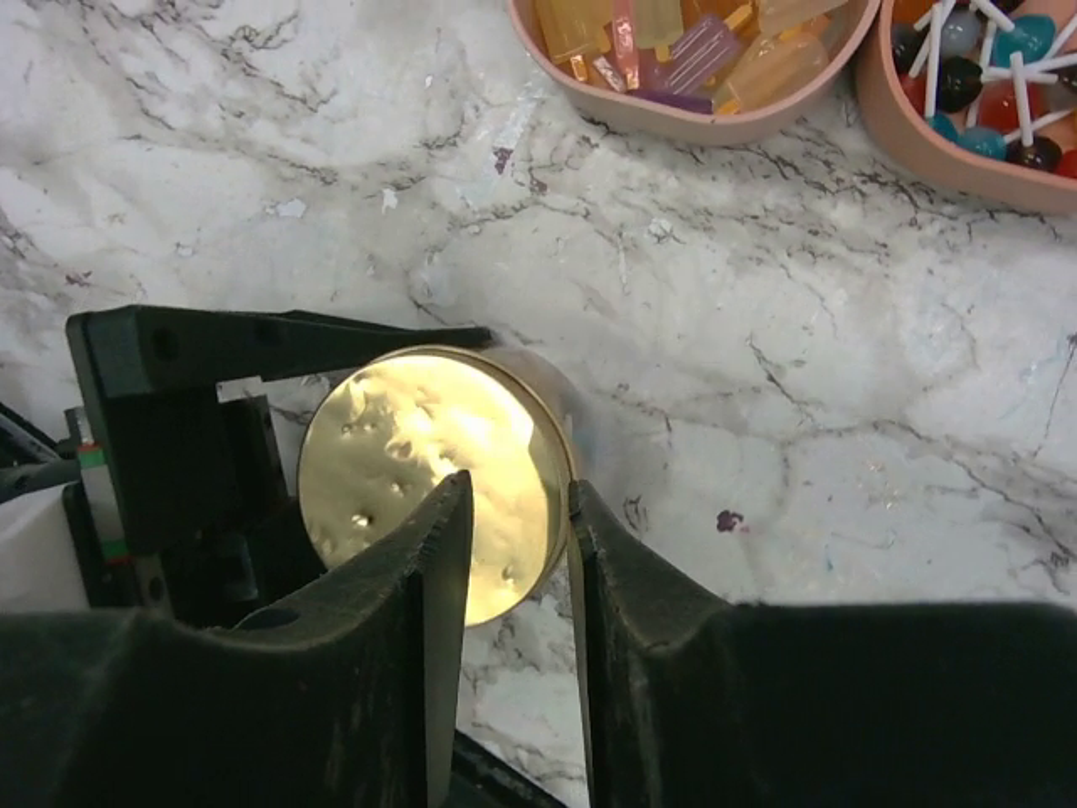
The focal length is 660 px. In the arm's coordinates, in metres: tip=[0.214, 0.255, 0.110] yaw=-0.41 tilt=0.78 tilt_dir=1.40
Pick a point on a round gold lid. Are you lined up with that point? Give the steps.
Round gold lid: pixel (424, 413)
Where the gripper would land if lowered vertically: (551, 466)
Offset right in the picture ≈ -0.036 m
Offset up in the picture ≈ 0.014 m
Picture right, in the arm's axes = (cos(yaw), sin(yaw)) = (cos(-0.41), sin(-0.41)) = (0.917, -0.399)
Picture up, in the arm's axes = (-sin(yaw), cos(yaw)) = (0.399, 0.917)
Move = offset right * picture right + offset up * picture up = -0.036 * (0.917, -0.399) + 0.014 * (0.399, 0.917) = (-0.027, 0.027) m
New position = tip + move = (0.214, 0.255) + (-0.027, 0.027) = (0.187, 0.282) m
Length of the move = sqrt((-0.027)^2 + 0.027^2) = 0.038 m
Lined up (within 0.02 m)? 0.038 >= 0.02, so no
